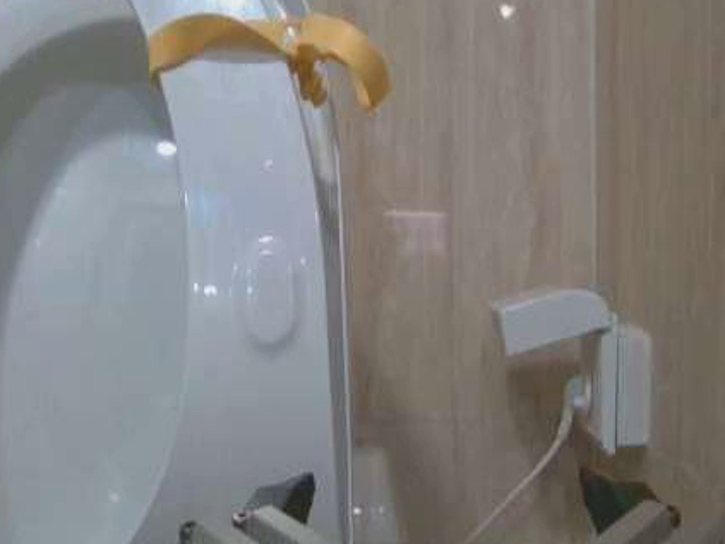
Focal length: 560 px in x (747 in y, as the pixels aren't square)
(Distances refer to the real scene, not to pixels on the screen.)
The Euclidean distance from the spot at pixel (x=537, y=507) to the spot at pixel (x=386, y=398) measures 8 inches.
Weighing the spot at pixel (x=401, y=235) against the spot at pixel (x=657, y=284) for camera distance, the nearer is the spot at pixel (x=657, y=284).
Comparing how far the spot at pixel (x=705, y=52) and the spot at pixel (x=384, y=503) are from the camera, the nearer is the spot at pixel (x=705, y=52).
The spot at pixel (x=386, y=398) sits 25 inches from the camera.
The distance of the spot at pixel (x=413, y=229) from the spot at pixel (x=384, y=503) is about 10 inches.
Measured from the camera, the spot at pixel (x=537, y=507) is 24 inches away.
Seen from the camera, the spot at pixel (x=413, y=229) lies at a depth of 26 inches.
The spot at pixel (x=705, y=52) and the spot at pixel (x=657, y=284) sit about 6 inches from each other.
